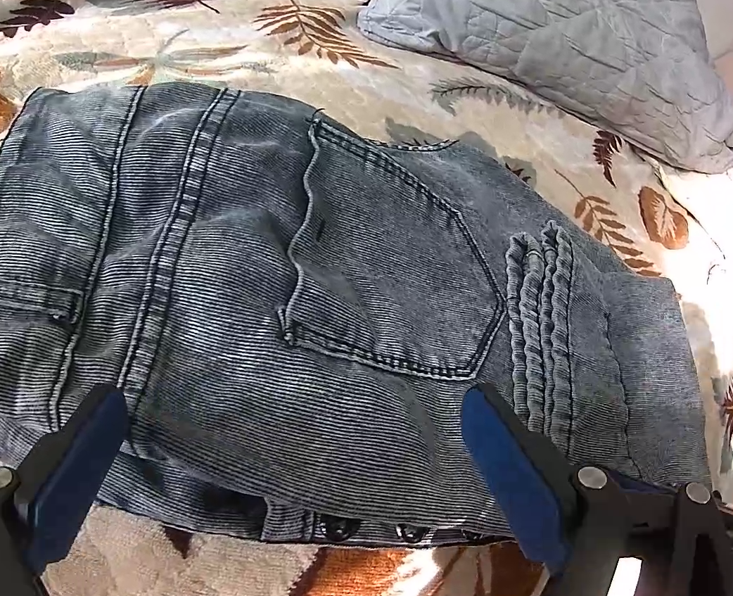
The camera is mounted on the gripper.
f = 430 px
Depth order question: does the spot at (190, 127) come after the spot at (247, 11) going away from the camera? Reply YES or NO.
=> NO
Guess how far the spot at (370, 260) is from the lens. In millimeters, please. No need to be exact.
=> 197 millimeters
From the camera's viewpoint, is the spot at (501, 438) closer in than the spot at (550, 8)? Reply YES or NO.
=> YES
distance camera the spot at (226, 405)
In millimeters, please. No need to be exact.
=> 131 millimeters
